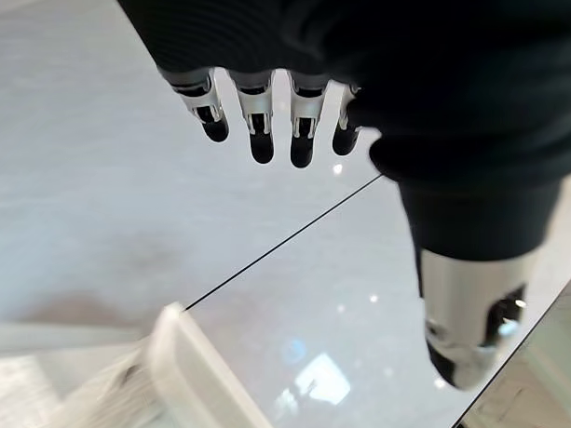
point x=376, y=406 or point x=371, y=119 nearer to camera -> point x=371, y=119
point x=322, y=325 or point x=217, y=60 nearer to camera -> point x=217, y=60
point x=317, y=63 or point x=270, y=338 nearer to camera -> point x=317, y=63
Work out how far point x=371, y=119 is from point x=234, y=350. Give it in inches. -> around 26.9 in
